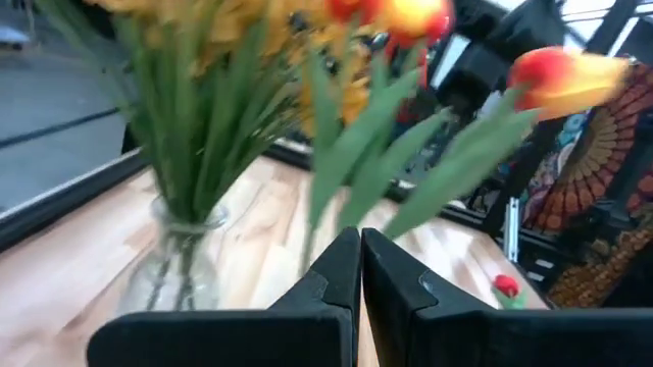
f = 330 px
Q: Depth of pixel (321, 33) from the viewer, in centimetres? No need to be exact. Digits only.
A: 19
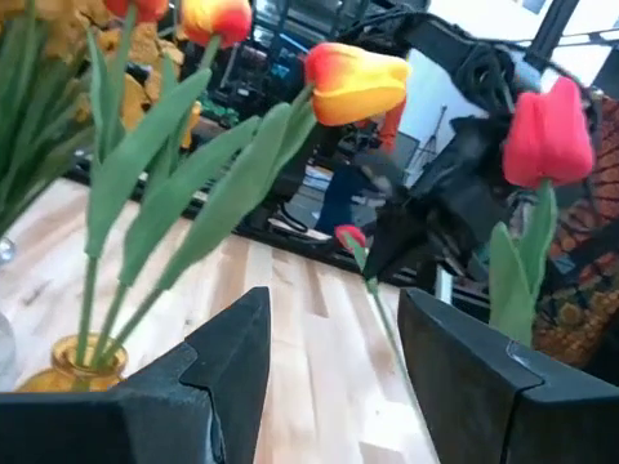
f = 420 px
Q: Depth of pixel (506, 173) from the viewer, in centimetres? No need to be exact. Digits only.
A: 19
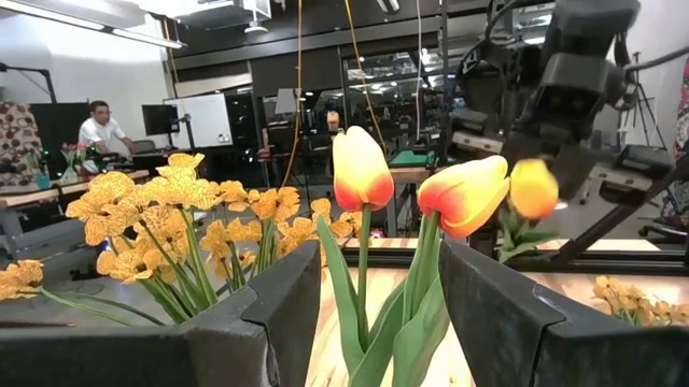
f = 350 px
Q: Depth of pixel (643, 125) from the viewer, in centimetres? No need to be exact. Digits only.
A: 379
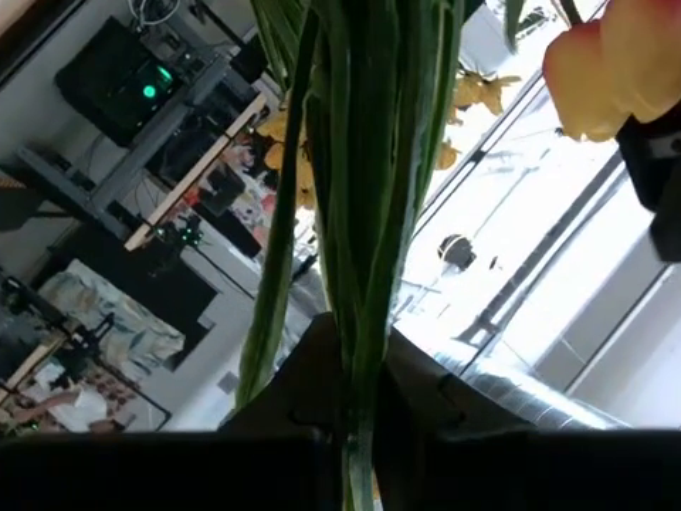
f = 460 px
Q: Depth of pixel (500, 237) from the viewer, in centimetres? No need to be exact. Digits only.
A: 348
